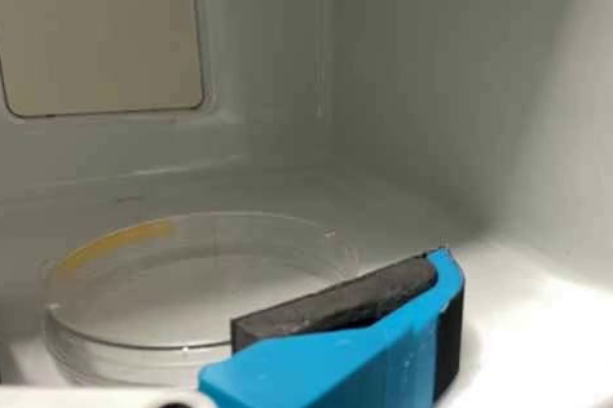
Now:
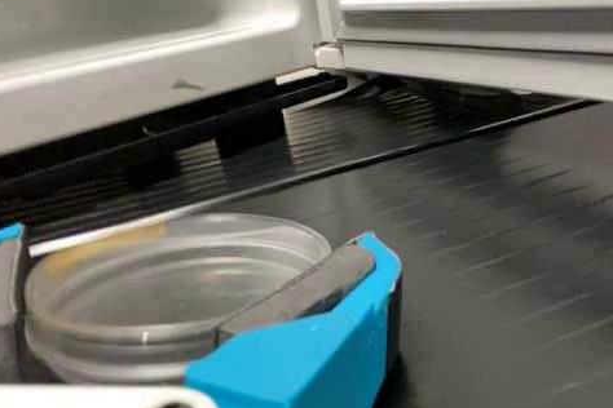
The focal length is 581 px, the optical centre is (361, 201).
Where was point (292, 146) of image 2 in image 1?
out of view
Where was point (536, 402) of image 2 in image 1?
out of view
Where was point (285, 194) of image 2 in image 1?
out of view
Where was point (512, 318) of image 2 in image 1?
out of view
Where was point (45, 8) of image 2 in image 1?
[219, 131]
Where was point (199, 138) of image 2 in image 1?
out of view
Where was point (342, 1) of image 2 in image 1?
out of view
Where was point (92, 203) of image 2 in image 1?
out of view
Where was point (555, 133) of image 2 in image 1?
out of view
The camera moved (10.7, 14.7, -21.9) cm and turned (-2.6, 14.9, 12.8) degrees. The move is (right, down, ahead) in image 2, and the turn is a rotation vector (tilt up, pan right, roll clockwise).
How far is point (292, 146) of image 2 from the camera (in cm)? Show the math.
Same point in image 1: out of view, so can't triangulate
Estimated depth: about 37.2 cm
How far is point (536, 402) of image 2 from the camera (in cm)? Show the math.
Same point in image 1: out of view, so can't triangulate
Estimated depth: about 14.9 cm
